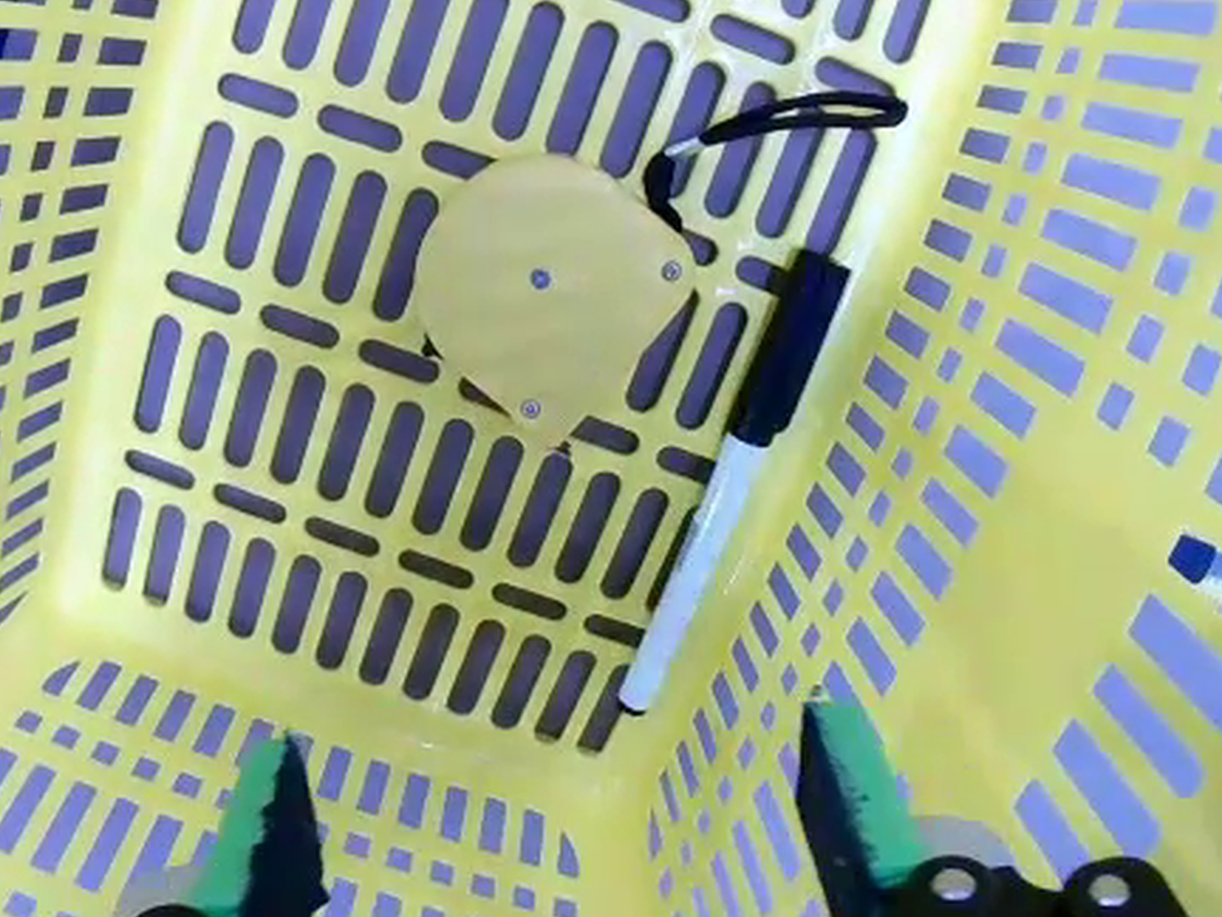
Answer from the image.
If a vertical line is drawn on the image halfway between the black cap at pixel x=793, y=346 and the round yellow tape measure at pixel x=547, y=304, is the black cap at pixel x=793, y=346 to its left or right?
Right

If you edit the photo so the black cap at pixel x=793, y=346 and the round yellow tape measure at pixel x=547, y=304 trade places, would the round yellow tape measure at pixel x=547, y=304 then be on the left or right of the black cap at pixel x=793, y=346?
Right

